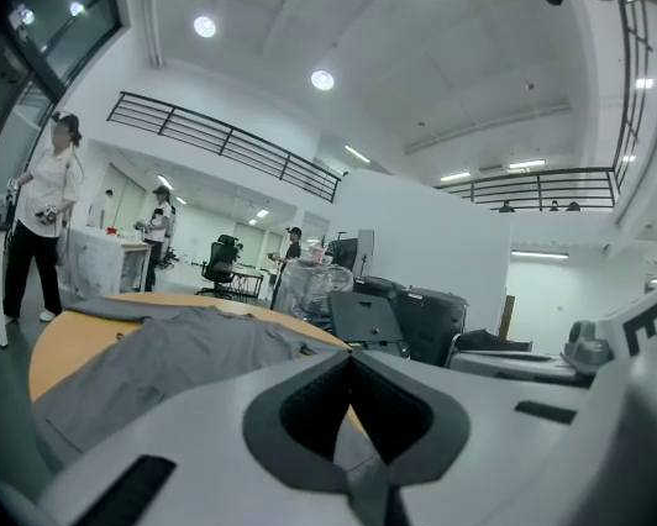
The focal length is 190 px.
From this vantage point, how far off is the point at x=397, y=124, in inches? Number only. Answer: 189
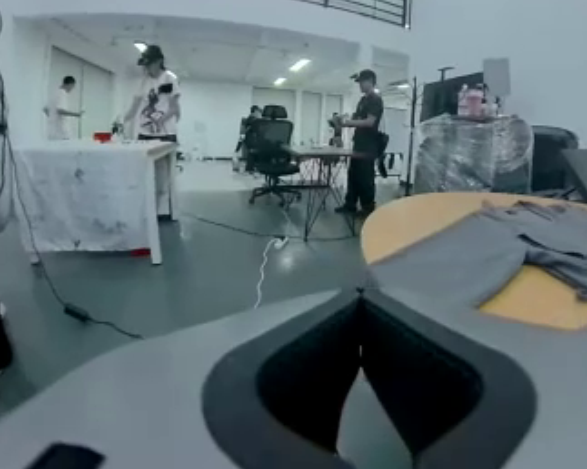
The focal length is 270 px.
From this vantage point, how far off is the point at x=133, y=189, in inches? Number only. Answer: 66
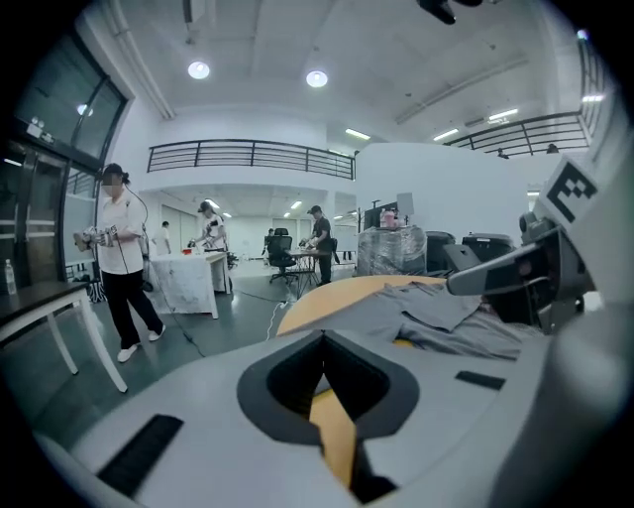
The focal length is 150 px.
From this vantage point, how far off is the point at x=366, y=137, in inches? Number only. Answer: 194
